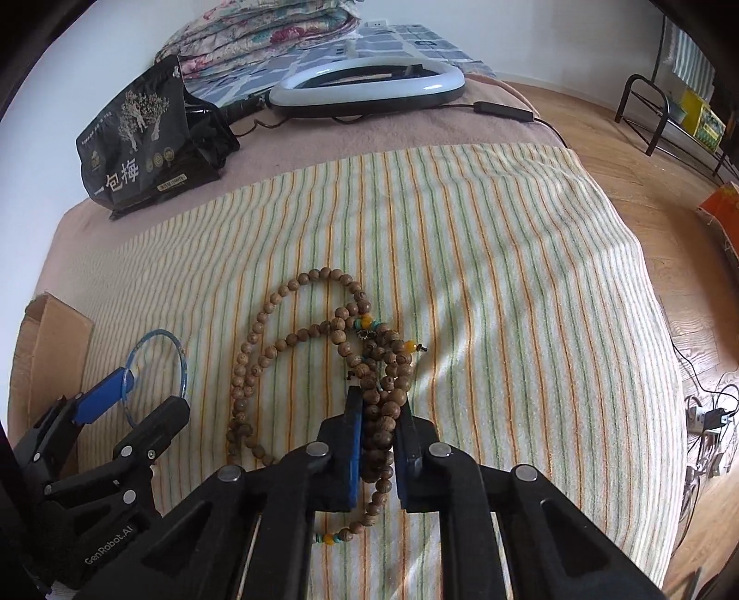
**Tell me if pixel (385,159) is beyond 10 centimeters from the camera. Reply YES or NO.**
YES

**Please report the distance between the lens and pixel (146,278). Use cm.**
~18.7 centimeters

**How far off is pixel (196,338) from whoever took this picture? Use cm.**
~15.5 centimeters

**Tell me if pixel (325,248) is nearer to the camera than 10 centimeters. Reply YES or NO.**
NO

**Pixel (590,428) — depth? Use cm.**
~10.7 centimeters

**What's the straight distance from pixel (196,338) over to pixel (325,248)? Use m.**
~0.099 meters

